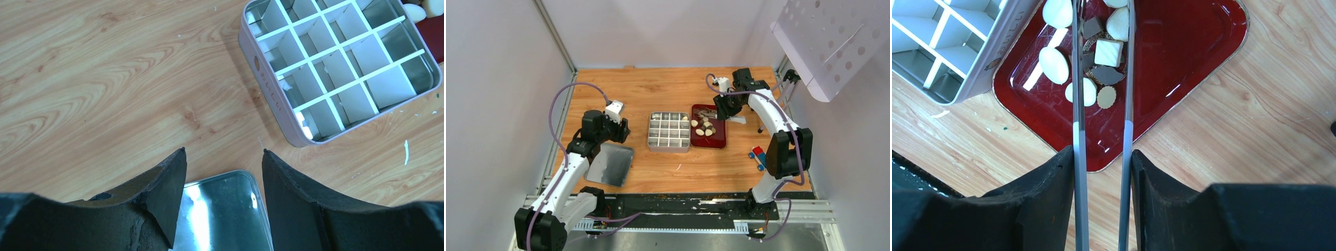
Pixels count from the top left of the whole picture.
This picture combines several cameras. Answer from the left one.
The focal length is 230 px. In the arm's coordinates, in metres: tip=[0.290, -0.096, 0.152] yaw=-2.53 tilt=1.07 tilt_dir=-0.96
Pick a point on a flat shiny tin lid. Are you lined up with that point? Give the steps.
Flat shiny tin lid: at (220, 214)
Spot straight below the gripper: (223, 161)
Gap right in the image ≈ -0.003 m
Gap up in the image ≈ -0.065 m
Image right, in the arm's axes = (cos(yaw), sin(yaw)) = (cos(-2.53), sin(-2.53)) = (-0.819, -0.574)
Image up, in the arm's axes = (-sin(yaw), cos(yaw)) = (0.574, -0.819)
Move = gap right × image right + gap up × image up = -0.003 × (-0.819, -0.574) + (-0.065) × (0.574, -0.819) = (-0.035, 0.055) m
New position = tip + move = (0.290, -0.096) + (-0.035, 0.055) = (0.255, -0.041) m
Distance to move = √((-0.035)² + 0.055²) = 0.065 m
Lined up (within 0.02 m)? 0.065 ≥ 0.02, so no
